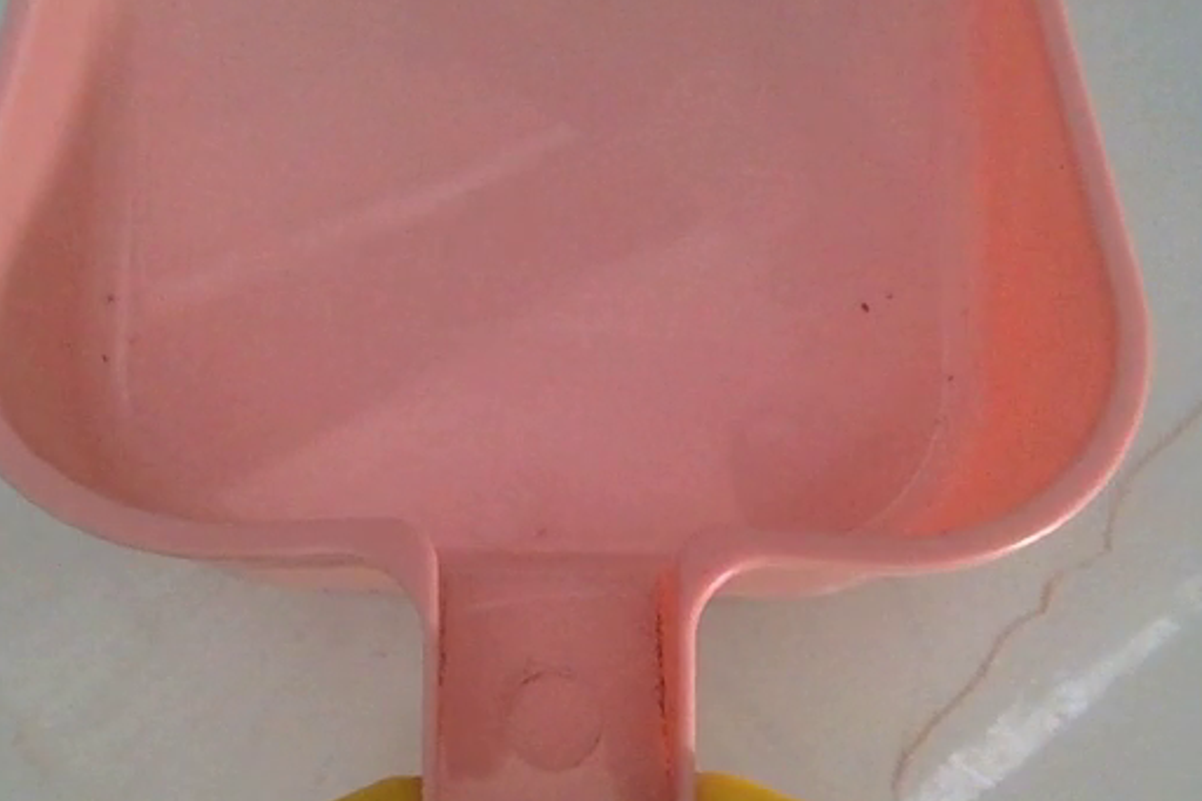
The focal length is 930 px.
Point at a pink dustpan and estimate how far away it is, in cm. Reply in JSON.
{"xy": [543, 278], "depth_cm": 13.9}
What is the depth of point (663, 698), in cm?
8.5
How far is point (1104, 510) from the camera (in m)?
0.138
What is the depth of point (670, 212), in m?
0.141
